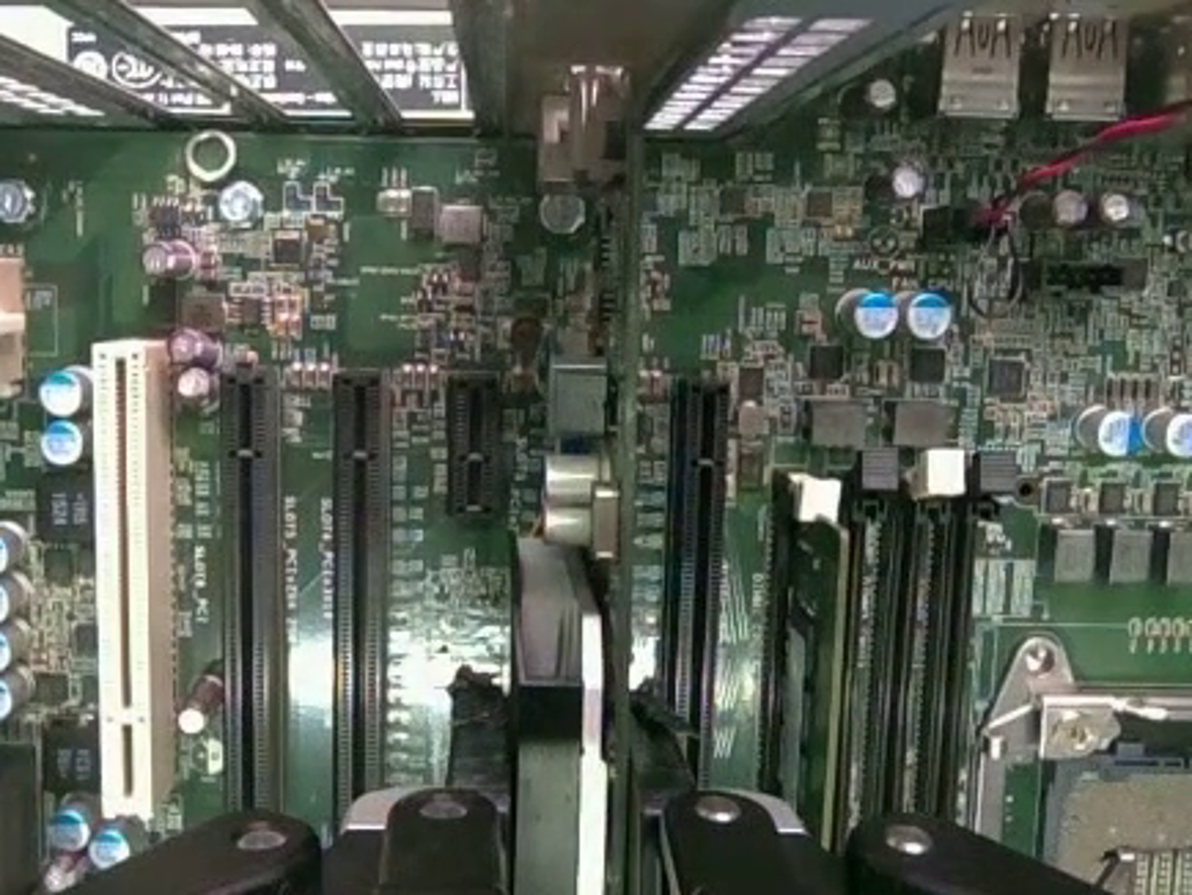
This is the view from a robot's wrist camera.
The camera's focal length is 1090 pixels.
Operator: What's the biggest dimension of the white connector located at (135, 503)? Give it in centimeters. A rough figure will do. Spell it out.
Robot: nine centimetres
Operator: How far would I have to move to get from the white connector located at (135, 503) to the motherboard located at (995, 539) in a straight line? Give it in centimeters. A rough figure will do. Spell it out.
Robot: sixteen centimetres
Operator: Looking at this photo, what's the depth of the white connector located at (135, 503)? Give it in centimeters. A rough figure will do. Spell it out.
Robot: nineteen centimetres
